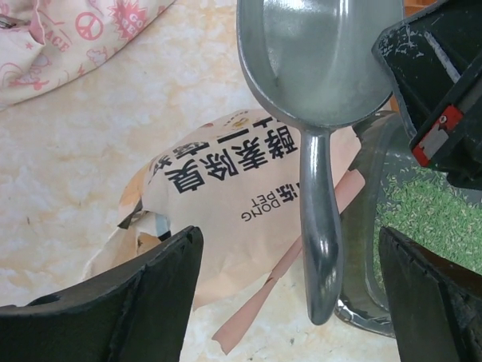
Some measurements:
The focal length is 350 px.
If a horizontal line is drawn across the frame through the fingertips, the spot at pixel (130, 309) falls below it.
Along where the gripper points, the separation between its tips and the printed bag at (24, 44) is 27.0 centimeters.
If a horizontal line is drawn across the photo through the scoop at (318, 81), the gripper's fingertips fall below it.
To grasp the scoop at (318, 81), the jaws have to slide right.
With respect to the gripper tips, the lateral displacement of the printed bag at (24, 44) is 28.2 centimeters left.
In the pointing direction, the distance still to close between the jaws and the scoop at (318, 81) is 8.3 centimeters.
